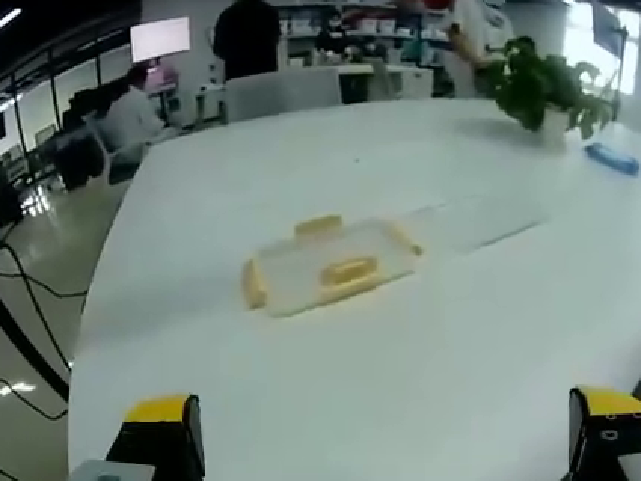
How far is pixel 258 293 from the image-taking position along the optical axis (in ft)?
1.061

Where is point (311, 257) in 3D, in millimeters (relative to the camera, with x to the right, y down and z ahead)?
(-11, 19, 379)

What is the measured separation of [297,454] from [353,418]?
0.052 m

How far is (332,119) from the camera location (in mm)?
958

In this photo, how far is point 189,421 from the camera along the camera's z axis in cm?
8.7

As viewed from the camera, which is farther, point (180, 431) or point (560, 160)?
point (560, 160)

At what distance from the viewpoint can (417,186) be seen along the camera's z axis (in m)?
0.517

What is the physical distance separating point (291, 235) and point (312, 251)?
0.165ft

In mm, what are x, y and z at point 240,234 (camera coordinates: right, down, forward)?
(-113, -9, 440)

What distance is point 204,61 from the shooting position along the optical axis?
3824 mm

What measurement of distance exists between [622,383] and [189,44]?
3.409m

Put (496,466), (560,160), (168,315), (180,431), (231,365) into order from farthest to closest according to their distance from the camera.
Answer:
(560,160)
(168,315)
(231,365)
(496,466)
(180,431)

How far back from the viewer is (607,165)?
0.596 meters

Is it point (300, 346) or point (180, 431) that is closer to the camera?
point (180, 431)

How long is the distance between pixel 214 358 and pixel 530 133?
103.0 cm

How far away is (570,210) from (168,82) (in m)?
3.108

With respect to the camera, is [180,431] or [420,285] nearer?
[180,431]

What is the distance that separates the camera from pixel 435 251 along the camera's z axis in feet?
1.205

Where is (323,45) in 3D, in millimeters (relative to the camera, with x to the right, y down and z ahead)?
(-82, -2732, 3928)

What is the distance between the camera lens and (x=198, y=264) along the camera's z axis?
15.52 inches

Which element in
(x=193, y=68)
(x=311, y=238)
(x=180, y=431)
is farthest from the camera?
(x=193, y=68)

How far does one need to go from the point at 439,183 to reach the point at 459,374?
14.66 inches

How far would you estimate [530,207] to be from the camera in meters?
0.435
